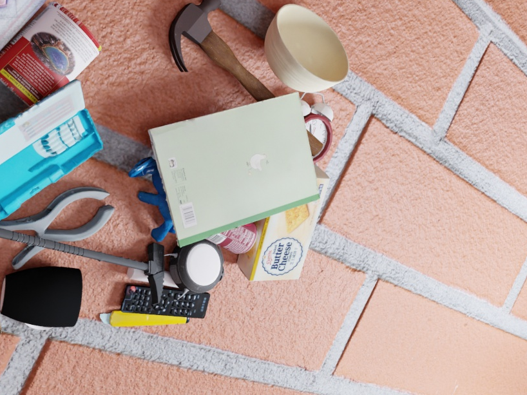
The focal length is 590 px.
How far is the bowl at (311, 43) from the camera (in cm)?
94.9
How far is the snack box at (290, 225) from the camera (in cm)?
102.2
